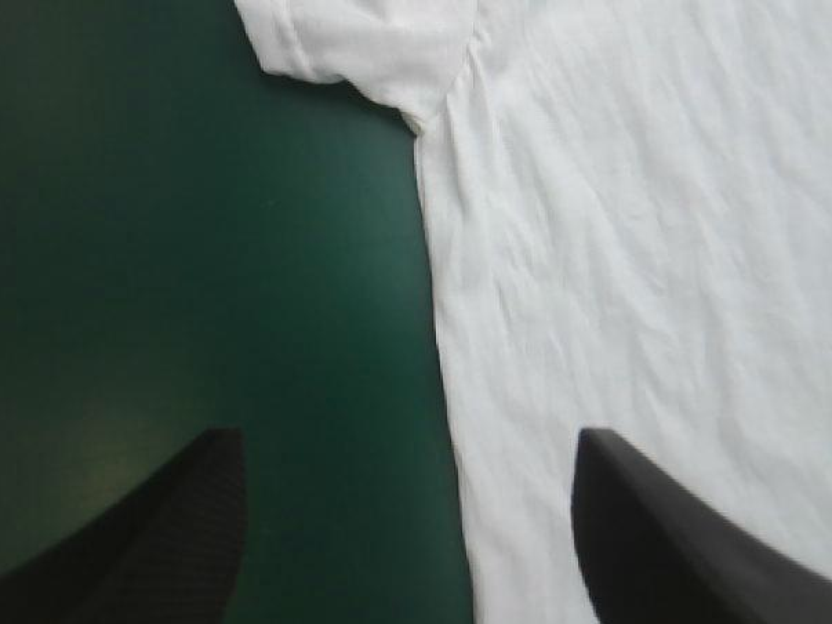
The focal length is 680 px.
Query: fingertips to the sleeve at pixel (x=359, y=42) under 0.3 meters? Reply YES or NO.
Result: YES
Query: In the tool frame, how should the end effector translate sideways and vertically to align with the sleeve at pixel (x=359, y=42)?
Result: left by 0.019 meters / up by 0.070 meters
